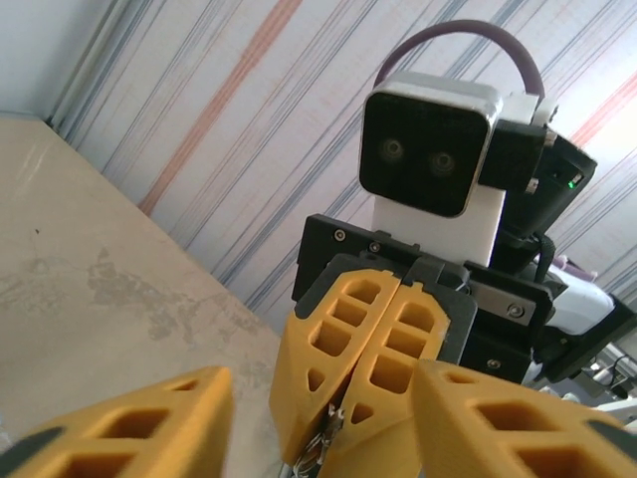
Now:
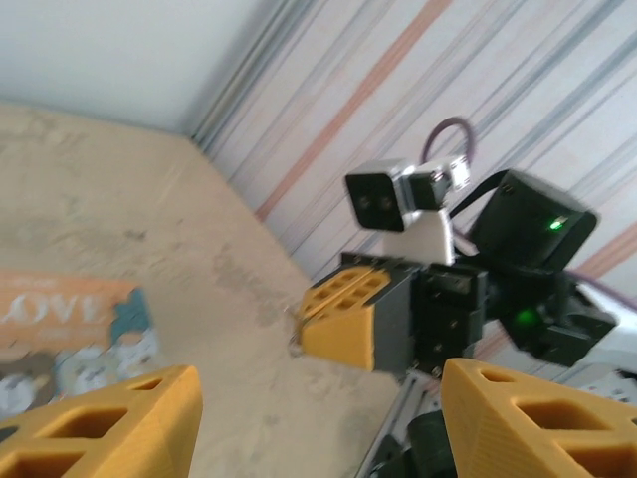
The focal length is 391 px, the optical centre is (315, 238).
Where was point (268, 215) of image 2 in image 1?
[154, 208]
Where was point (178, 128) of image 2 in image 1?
[28, 109]
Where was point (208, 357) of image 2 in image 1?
[90, 393]
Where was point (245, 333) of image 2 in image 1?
[137, 352]
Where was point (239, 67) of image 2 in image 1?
[96, 33]
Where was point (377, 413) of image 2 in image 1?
hidden
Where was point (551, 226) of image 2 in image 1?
moved
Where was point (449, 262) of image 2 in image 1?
moved
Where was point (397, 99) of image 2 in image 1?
[284, 69]
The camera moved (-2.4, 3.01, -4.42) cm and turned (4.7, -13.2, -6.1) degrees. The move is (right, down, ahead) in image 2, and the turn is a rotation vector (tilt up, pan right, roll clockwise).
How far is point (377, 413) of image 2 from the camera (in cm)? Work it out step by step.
Same point in image 1: hidden, so can't triangulate
Depth ≈ 62.6 cm
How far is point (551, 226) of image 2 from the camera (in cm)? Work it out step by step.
Same point in image 1: it moved, so can't triangulate
Depth ≈ 25.2 cm
